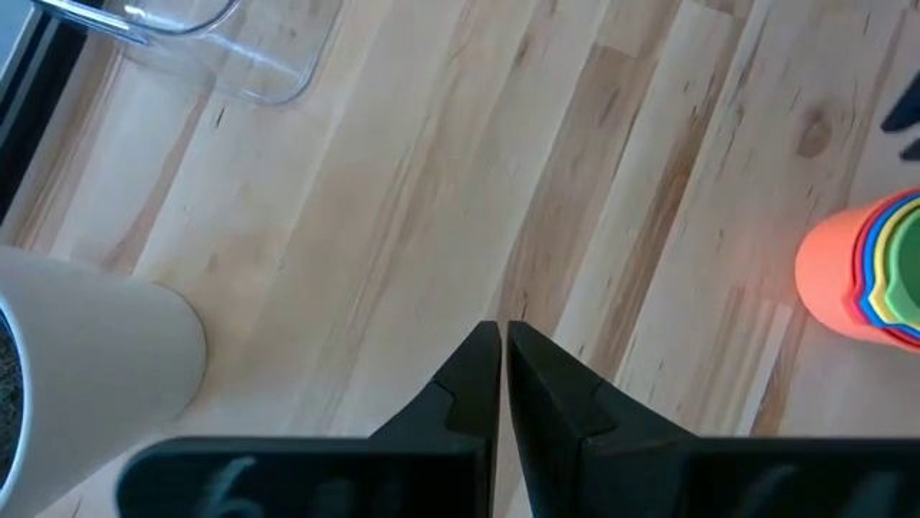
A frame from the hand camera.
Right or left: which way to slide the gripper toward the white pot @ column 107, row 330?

left

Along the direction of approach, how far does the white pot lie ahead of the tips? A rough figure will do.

roughly 0.08 metres

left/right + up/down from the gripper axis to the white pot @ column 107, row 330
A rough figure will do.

0.17 metres to the left and 0.04 metres down

